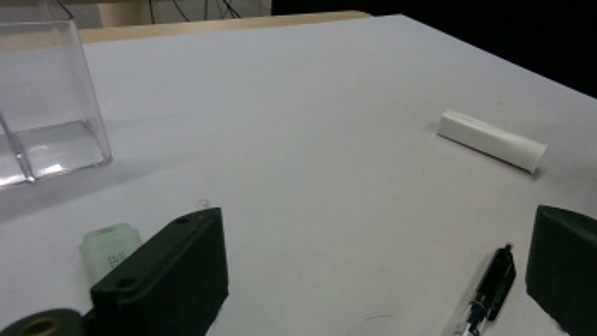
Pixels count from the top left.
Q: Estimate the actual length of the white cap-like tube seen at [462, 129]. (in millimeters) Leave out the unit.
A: 86
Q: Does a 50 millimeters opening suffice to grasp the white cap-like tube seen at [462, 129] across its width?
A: yes
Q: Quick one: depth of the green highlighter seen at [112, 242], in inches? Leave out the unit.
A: 6.9
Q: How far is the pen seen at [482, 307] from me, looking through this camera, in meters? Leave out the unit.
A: 0.189
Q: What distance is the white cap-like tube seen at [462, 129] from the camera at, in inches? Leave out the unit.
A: 12.7
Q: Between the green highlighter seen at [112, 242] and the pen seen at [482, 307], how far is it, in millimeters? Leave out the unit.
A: 184
